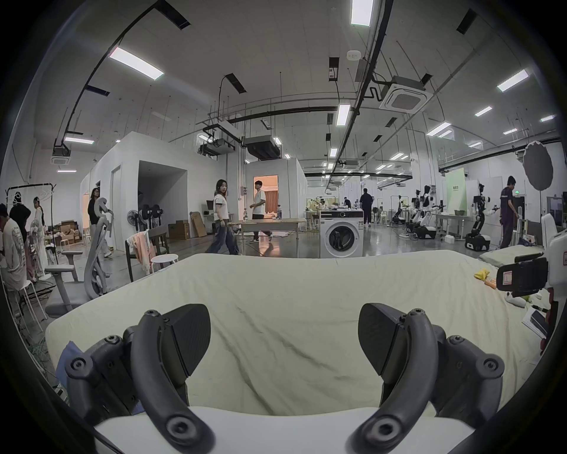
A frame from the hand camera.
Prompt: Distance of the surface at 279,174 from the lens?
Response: The camera sees the surface at 279,174 at a depth of 6955 mm.

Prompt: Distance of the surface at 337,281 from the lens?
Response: The camera sees the surface at 337,281 at a depth of 669 mm.

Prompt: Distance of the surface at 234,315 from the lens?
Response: The camera sees the surface at 234,315 at a depth of 439 mm.

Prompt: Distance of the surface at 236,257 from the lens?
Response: The camera sees the surface at 236,257 at a depth of 1050 mm.

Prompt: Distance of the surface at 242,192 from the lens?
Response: The camera sees the surface at 242,192 at a depth of 6955 mm.

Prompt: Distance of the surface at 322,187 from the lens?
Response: The camera sees the surface at 322,187 at a depth of 7860 mm.

